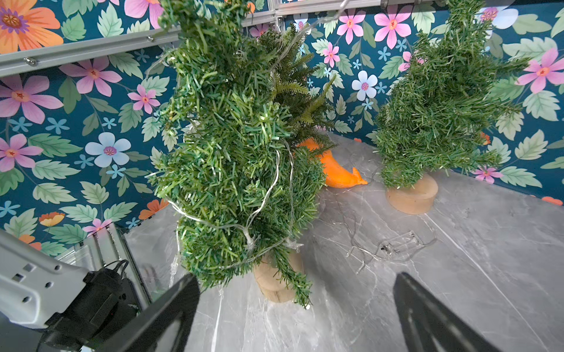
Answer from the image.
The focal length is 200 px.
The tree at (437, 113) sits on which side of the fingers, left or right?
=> Right.
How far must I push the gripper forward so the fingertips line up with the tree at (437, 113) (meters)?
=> Approx. 0.255 meters.
